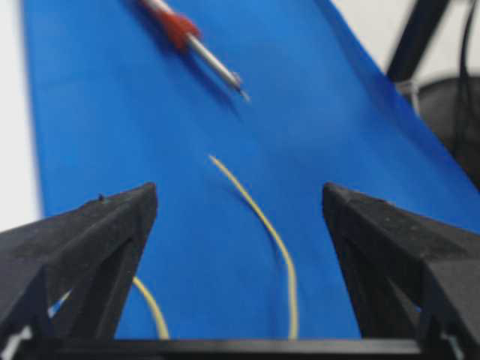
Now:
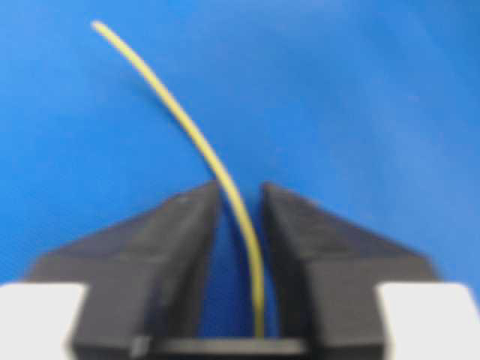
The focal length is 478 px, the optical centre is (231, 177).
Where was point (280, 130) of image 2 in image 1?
[304, 237]
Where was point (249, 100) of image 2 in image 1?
[288, 223]
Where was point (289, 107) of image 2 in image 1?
[308, 227]
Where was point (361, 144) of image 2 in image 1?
hidden
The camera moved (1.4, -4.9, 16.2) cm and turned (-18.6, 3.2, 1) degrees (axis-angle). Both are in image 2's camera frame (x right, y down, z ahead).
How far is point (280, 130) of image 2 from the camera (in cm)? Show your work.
Match in image 1: (304, 237)
Lens distortion: small
With the camera's turn undone = (304, 237) rotated by (18.6, -3.2, -1) degrees = (277, 79)
Shift in y = 79 − 130 = -51 px
Pixels from centre = 79 − 177 = -98 px
Depth = (focal length × move down − pixels from centre × move ahead) ÷ shift = (478 × (-4.9) − (-98) × 16.2) ÷ (-51) = (-2342.2 − (-1587.6)) ÷ (-51) = -754.6 ÷ (-51) = 14.8 cm
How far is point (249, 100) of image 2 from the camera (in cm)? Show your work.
Match in image 1: (288, 223)
Lens distortion: small
With the camera's turn undone = (288, 223) rotated by (18.6, -3.2, -1) degrees = (261, 65)
Shift in y = 65 − 100 = -35 px
Pixels from centre = 65 − 177 = -112 px
Depth = (focal length × move down − pixels from centre × move ahead) ÷ shift = (478 × (-4.9) − (-112) × 16.2) ÷ (-35) = (-2342.2 − (-1814.4)) ÷ (-35) = -527.8 ÷ (-35) = 15.1 cm
